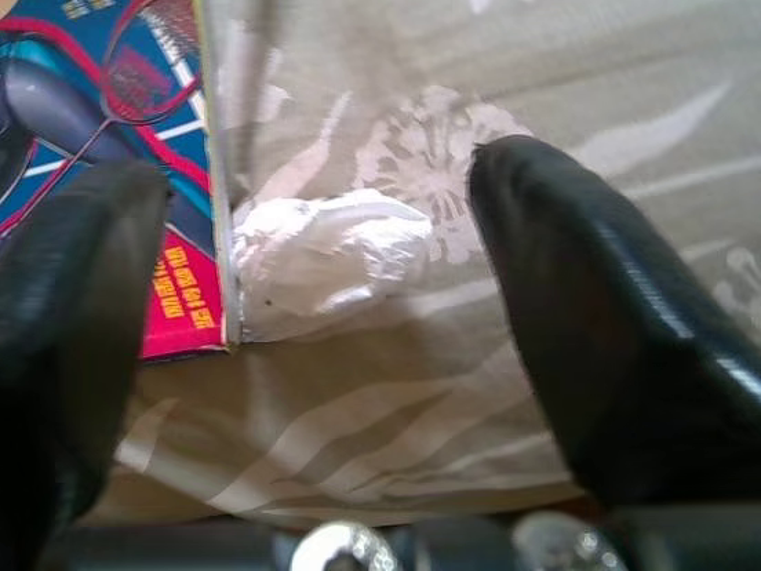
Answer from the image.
(1) Is the comic book less or more of a hazard to an arm working on the right side of the view than to one on the left?
A. more B. less
Solution: B. less
(2) If you spun the picture half a turn, which of the comic book or the white tissue would sit lower in the frame?
A. the comic book B. the white tissue
Solution: A. the comic book
(3) From the viewpoint of someone looking back toward the camera, is the comic book left of the white tissue?
A. yes B. no
Solution: B. no
